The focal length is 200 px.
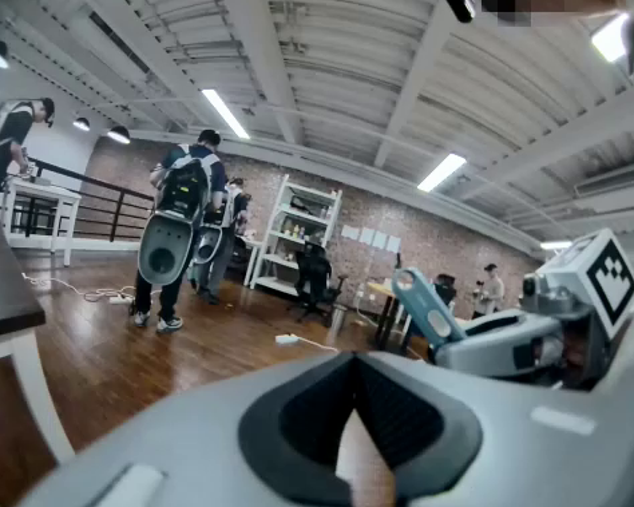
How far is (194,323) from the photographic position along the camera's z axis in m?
1.766

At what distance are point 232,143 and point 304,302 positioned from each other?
382.7cm

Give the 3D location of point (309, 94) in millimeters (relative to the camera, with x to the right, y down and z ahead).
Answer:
(-176, -2264, 2489)

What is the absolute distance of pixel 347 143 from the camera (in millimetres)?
3487

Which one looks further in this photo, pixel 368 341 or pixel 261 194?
pixel 261 194

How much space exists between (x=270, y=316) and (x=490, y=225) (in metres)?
4.837

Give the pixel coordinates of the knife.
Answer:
[427,308]

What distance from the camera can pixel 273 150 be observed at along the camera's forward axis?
4.087 meters

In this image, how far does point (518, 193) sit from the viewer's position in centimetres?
241.3

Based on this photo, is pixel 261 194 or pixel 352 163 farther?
pixel 261 194

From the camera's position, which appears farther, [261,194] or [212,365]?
[261,194]

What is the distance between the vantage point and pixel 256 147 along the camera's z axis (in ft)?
13.490

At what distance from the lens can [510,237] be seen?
3.497m

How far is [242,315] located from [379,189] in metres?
3.376

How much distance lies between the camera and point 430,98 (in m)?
1.763

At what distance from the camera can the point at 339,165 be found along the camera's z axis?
3885 mm

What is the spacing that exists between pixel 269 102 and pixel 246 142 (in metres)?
1.804

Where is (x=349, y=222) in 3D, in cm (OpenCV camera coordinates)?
(64.6, -62.1, 397.4)
